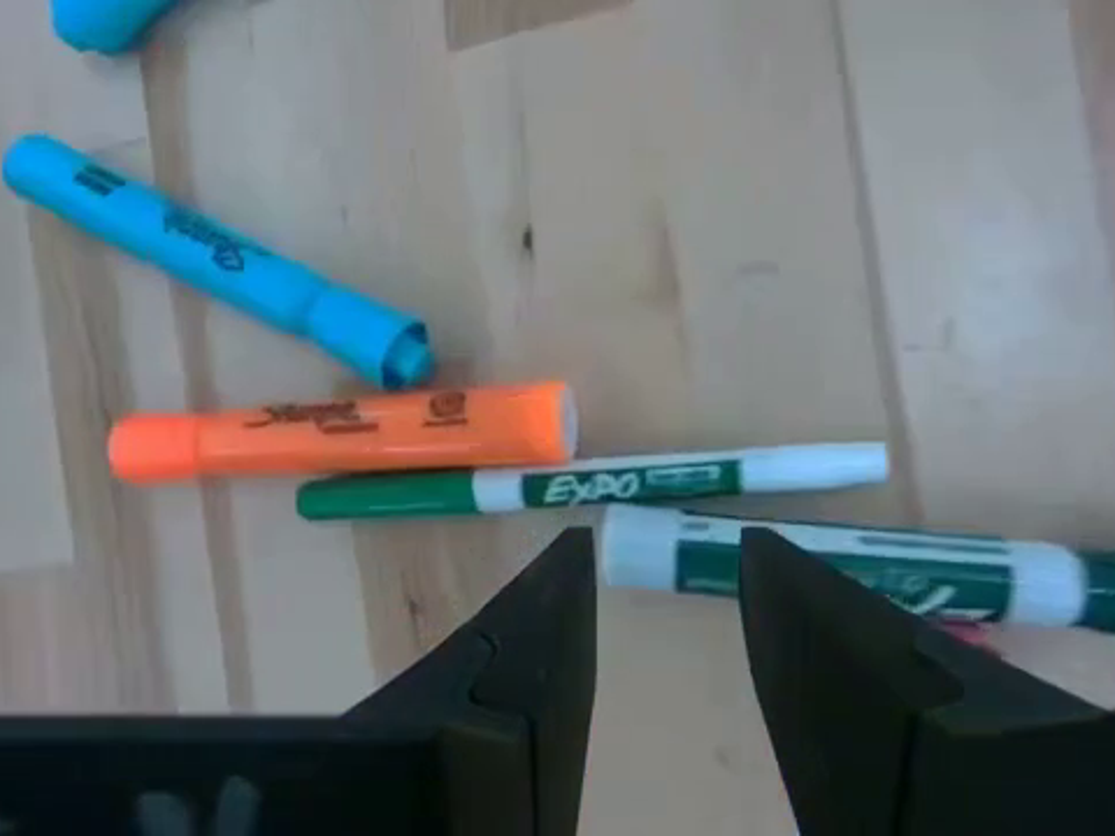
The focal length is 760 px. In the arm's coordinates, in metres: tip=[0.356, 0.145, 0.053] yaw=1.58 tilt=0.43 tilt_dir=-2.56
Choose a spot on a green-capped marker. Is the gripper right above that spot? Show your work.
Green-capped marker: pixel (907, 570)
Spot straight below the gripper: (702, 512)
Offset right in the picture: about 0.041 m
Offset up in the picture: about -0.009 m
Picture right, in the arm's axes = (cos(yaw), sin(yaw)) = (cos(1.58), sin(1.58)) = (-0.009, 1.000)
Picture up, in the arm's axes = (-sin(yaw), cos(yaw)) = (-1.000, -0.009)
Move = offset right * picture right + offset up * picture up = 0.041 * (-0.009, 1.000) + (-0.009) * (-1.000, -0.009) = (0.009, 0.041) m
New position = tip + move = (0.356, 0.145) + (0.009, 0.041) = (0.365, 0.186) m
Distance to move = sqrt(0.009^2 + 0.041^2) = 0.042 m
Lined up (within 0.02 m)? 0.042 >= 0.02, so no
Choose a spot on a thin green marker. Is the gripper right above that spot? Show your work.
Thin green marker: pixel (593, 486)
Spot straight below the gripper: (702, 512)
Offset right in the picture: about -0.024 m
Offset up in the picture: about 0.005 m
Picture right, in the arm's axes = (cos(yaw), sin(yaw)) = (cos(1.58), sin(1.58)) = (-0.009, 1.000)
Picture up, in the arm's axes = (-sin(yaw), cos(yaw)) = (-1.000, -0.009)
Move = offset right * picture right + offset up * picture up = -0.024 * (-0.009, 1.000) + 0.005 * (-1.000, -0.009) = (-0.005, -0.024) m
New position = tip + move = (0.356, 0.145) + (-0.005, -0.024) = (0.351, 0.121) m
Distance to move = sqrt((-0.005)^2 + (-0.024)^2) = 0.025 m
Lined up (within 0.02 m)? 0.025 >= 0.02, so no
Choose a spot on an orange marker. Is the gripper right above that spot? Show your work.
Orange marker: pixel (344, 435)
Spot straight below the gripper: (702, 512)
Offset right in the picture: about -0.080 m
Offset up in the picture: about 0.016 m
Picture right, in the arm's axes = (cos(yaw), sin(yaw)) = (cos(1.58), sin(1.58)) = (-0.009, 1.000)
Picture up, in the arm's axes = (-sin(yaw), cos(yaw)) = (-1.000, -0.009)
Move = offset right * picture right + offset up * picture up = -0.080 * (-0.009, 1.000) + 0.016 * (-1.000, -0.009) = (-0.015, -0.080) m
New position = tip + move = (0.356, 0.145) + (-0.015, -0.080) = (0.341, 0.065) m
Distance to move = sqrt((-0.015)^2 + (-0.080)^2) = 0.081 m
Lined up (within 0.02 m)? 0.081 >= 0.02, so no
